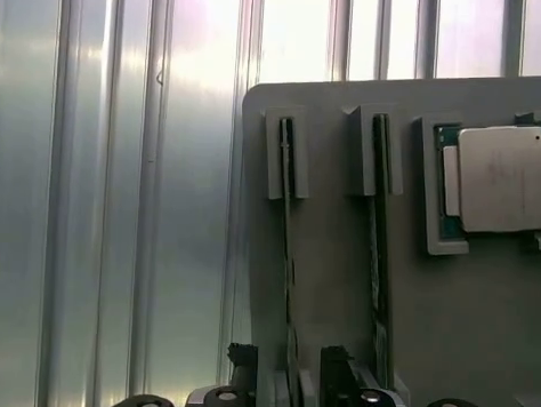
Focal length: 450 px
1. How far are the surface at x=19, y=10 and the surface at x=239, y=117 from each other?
107 mm
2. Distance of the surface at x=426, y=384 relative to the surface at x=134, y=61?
190 mm
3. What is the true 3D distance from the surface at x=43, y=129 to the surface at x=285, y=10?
119 mm
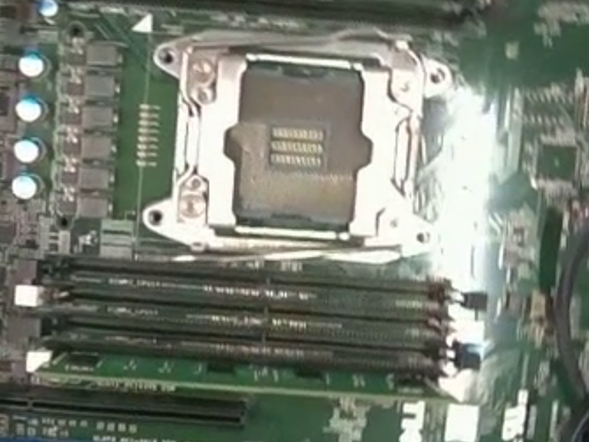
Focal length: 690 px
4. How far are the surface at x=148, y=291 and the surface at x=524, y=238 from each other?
135 mm
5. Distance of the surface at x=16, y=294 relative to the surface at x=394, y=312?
130 mm
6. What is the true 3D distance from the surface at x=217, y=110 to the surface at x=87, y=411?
113 mm
